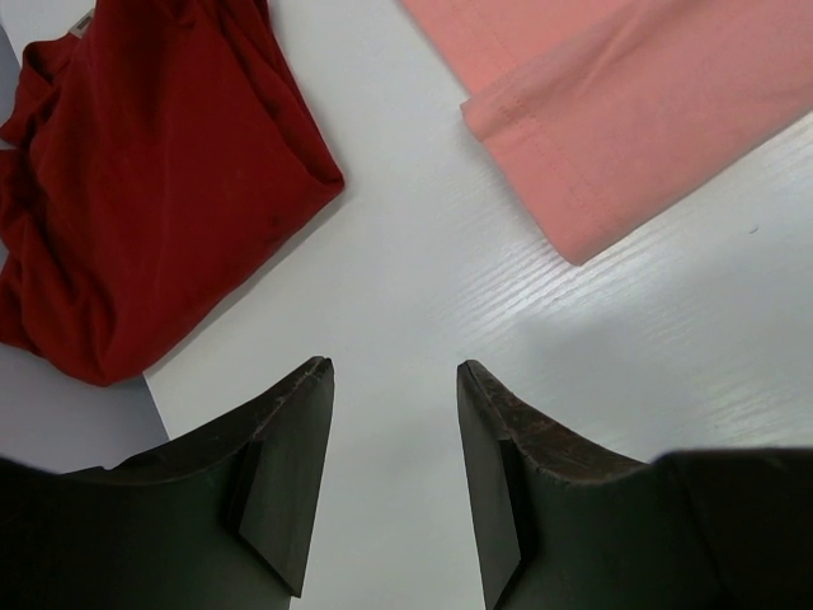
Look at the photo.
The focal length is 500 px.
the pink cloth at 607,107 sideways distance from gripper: Right by 0.086 meters
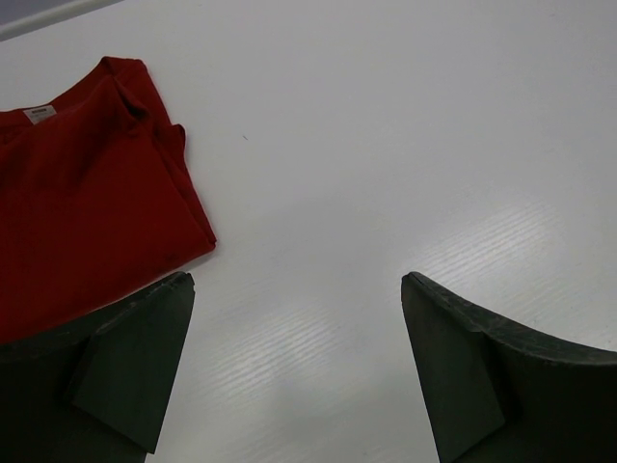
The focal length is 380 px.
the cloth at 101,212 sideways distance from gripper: Left by 0.169 meters
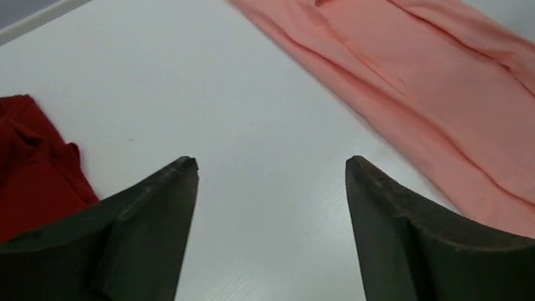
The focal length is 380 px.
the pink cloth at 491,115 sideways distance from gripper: Right by 0.257 meters
